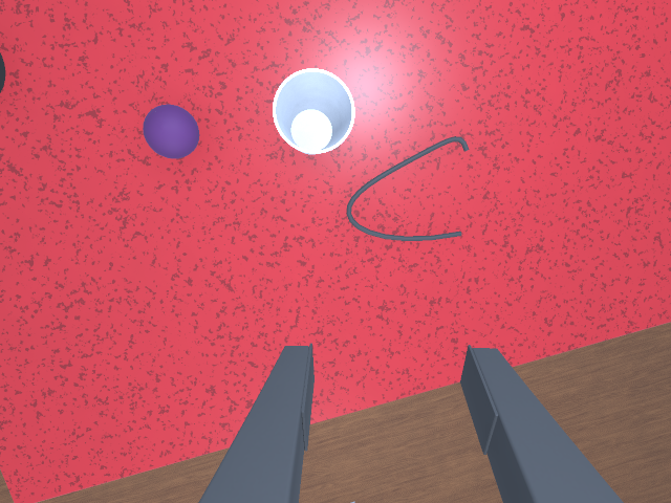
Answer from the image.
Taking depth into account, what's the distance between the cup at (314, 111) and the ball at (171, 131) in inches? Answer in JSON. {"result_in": 6.3}
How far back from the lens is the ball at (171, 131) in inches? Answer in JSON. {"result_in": 15.2}
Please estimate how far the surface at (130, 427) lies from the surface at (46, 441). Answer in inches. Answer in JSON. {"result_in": 4.0}
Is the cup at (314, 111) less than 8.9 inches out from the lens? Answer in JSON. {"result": false}
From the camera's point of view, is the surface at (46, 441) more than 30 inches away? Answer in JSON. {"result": false}
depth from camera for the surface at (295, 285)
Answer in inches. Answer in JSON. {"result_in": 18.6}
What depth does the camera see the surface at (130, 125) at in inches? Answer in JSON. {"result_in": 17.1}
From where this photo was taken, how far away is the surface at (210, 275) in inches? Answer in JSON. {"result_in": 18.2}
